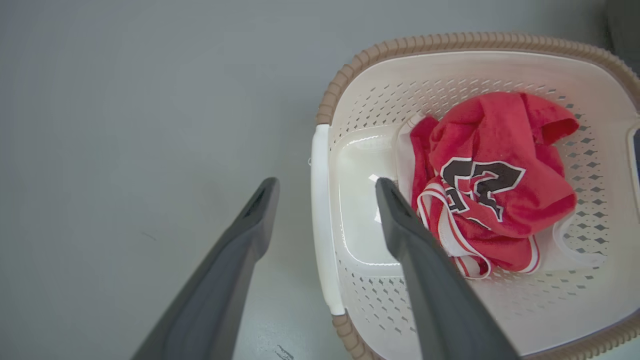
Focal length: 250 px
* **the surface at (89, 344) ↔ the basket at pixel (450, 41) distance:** 485 millimeters
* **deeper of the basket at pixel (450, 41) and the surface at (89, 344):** The surface at (89, 344)
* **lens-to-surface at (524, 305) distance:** 209 millimeters
